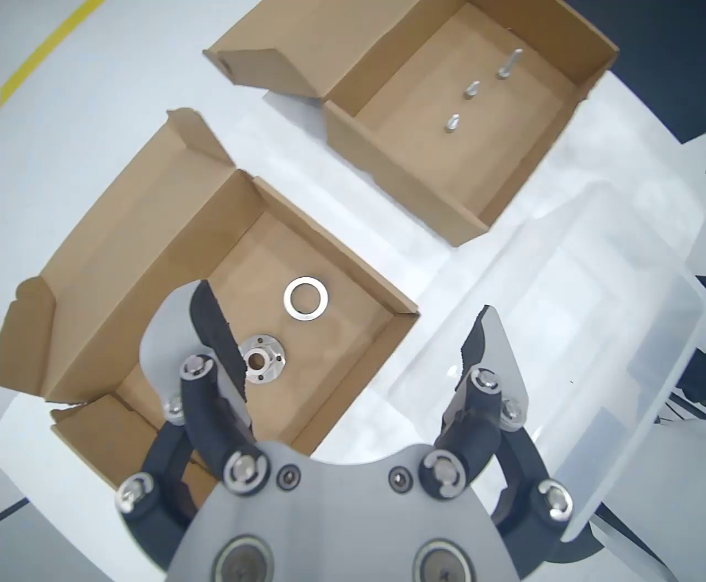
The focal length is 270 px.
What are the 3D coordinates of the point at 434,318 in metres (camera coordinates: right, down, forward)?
(0.109, 0.028, 0.318)

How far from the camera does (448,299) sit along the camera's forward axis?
1.051 feet

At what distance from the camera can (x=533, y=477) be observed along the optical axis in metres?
0.068

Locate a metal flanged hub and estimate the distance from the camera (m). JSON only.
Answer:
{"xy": [258, 360], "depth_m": 0.307}

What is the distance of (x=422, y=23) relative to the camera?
30.2cm

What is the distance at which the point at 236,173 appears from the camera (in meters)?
0.258

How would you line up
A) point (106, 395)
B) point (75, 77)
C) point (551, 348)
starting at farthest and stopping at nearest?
point (75, 77)
point (551, 348)
point (106, 395)

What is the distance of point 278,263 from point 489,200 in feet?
0.896

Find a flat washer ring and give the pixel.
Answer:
(306, 297)

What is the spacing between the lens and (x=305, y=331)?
0.312 m

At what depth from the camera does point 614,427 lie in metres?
0.320

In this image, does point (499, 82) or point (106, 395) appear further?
point (499, 82)

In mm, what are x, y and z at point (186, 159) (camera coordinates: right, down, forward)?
(-209, -180, 339)

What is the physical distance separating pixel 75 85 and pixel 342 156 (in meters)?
0.566

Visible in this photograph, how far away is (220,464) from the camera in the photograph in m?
0.062

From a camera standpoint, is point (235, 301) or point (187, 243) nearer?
point (187, 243)

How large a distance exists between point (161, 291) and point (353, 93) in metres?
0.306

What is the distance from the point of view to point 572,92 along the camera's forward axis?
33.8 cm

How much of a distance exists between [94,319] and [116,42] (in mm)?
570
